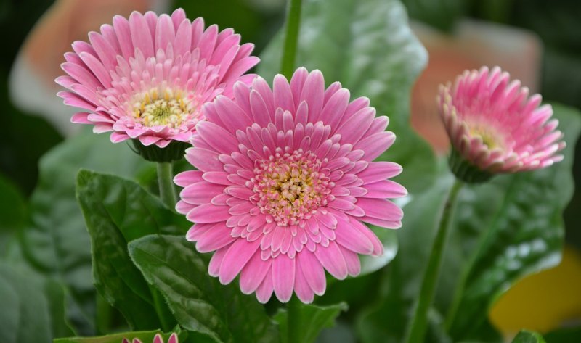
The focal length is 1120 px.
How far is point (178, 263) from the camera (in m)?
0.518
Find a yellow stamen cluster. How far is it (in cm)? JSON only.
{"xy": [162, 108], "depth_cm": 50.8}
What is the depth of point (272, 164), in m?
0.493
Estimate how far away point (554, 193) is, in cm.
69.1
